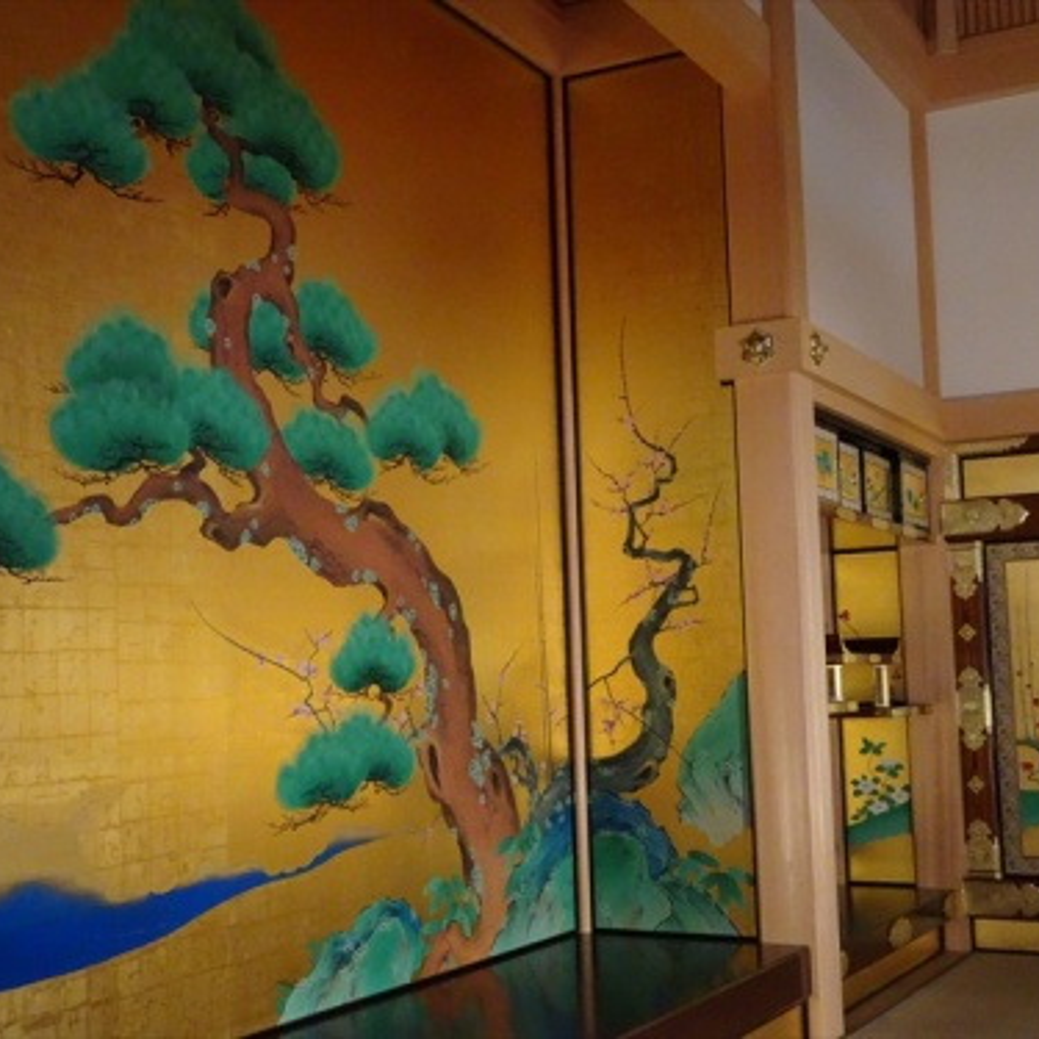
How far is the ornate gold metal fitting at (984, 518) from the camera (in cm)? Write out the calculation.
Edges: (940, 519), (1028, 515)
True span ~ 37.7 cm
Span in the image = sqrt((1028 - 940)**2 + (519 - 515)**2) = 88 px
Focal length ~ 1600 px
Distance = focal length * true span / span in the image = 1600 * 37.7 / 88 = 685.5 cm
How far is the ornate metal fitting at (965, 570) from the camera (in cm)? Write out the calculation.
Edges: (964, 543), (966, 600)
True span ~ 24.1 cm
Span in the image = sqrt((966 - 964)**2 + (600 - 543)**2) = 57 px
Distance = focal length * true span / span in the image = 1600 * 24.1 / 57 = 676.5 cm
